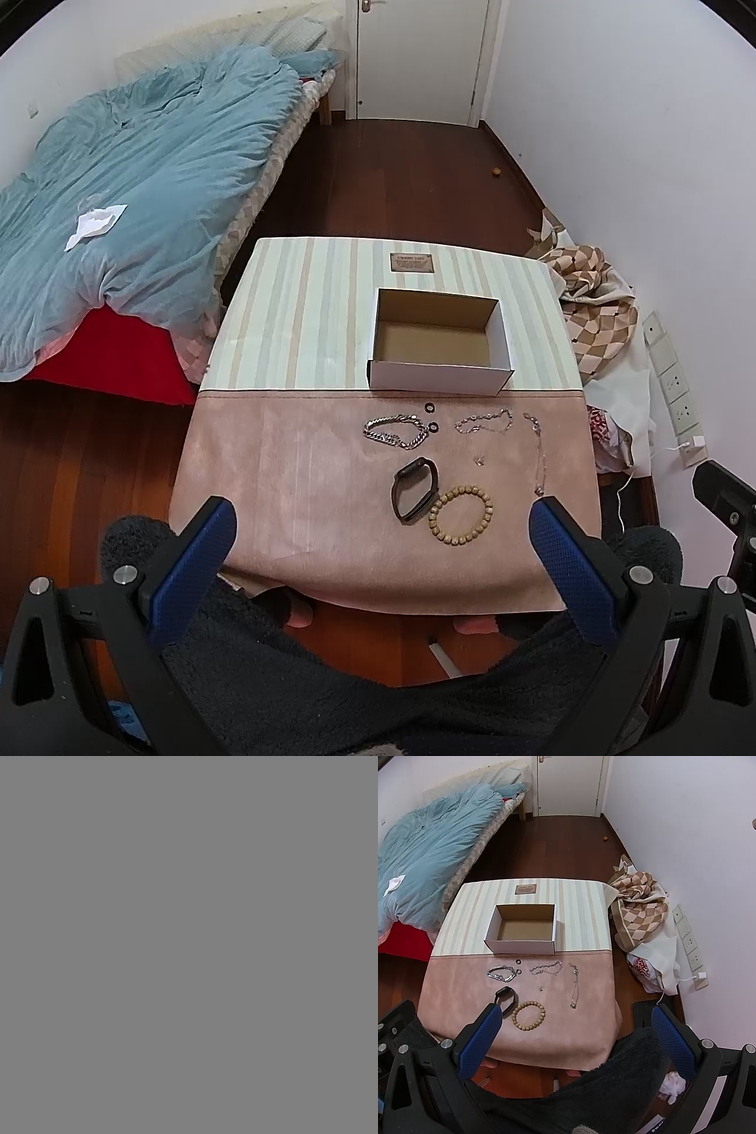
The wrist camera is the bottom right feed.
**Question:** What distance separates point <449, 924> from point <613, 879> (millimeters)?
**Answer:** 928 millimeters

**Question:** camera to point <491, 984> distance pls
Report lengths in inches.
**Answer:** Approximately 17.2 inches.

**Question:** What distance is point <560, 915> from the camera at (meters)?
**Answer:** Close to 0.554 meters.

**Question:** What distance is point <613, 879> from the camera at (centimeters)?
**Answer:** I'd estimate 104.4 centimeters.

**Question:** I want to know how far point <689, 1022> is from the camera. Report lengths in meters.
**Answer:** The camera is 0.680 meters from point <689, 1022>.

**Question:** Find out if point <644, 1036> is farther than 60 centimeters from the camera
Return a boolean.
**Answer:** False

